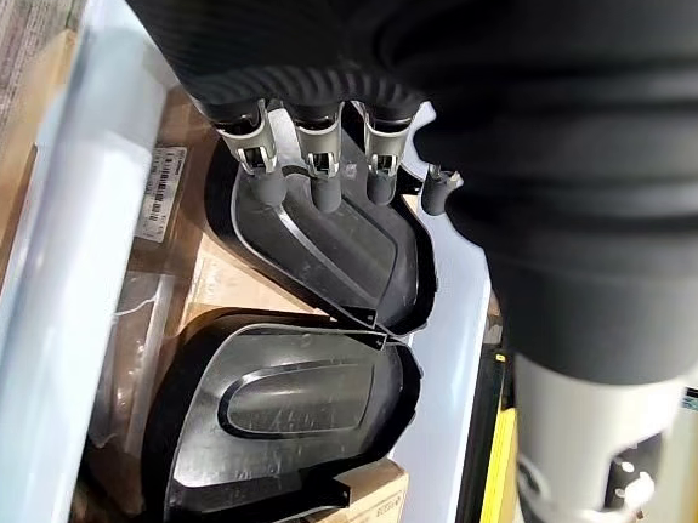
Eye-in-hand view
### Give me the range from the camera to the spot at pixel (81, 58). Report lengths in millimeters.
176 millimeters

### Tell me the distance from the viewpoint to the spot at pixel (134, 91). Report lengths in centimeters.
18.1 centimeters

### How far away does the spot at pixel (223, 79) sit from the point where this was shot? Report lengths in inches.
3.7 inches

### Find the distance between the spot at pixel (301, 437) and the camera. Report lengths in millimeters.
346 millimeters

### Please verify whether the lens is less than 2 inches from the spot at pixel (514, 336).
no

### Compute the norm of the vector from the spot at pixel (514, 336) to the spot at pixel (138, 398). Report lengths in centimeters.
28.7 centimeters

